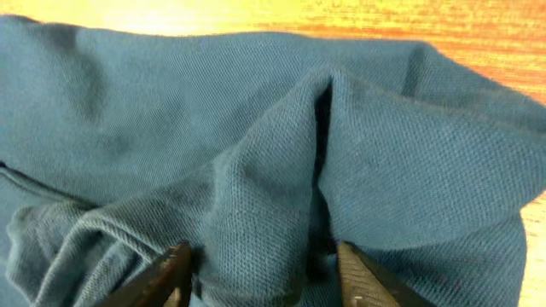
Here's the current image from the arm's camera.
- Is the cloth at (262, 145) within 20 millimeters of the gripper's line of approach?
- Nope.
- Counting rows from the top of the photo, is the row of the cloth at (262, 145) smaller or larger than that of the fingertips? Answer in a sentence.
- The row number is smaller for the cloth at (262, 145).
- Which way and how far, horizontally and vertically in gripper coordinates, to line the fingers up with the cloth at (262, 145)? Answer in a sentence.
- To center the cloth at (262, 145) on the tool axis, the gripper moves 3 millimeters to the left and 35 millimeters up.
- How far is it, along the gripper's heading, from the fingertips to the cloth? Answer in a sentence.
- Measured along the approach axis, the fingertips are short of the cloth by 13 millimeters.
